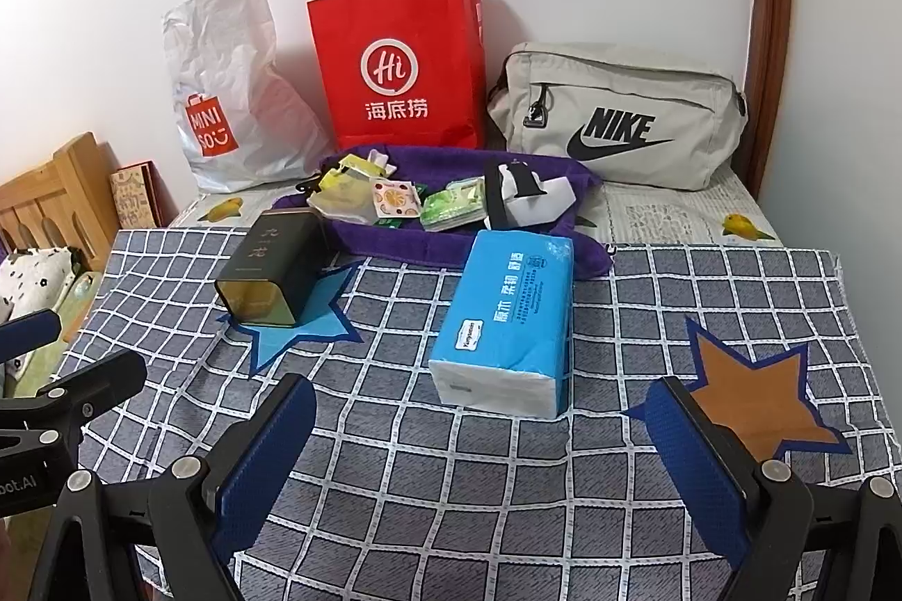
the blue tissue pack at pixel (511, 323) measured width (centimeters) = 9.2
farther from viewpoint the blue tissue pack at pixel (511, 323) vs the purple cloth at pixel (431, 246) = purple cloth
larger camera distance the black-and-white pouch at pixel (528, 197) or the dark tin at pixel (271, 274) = black-and-white pouch
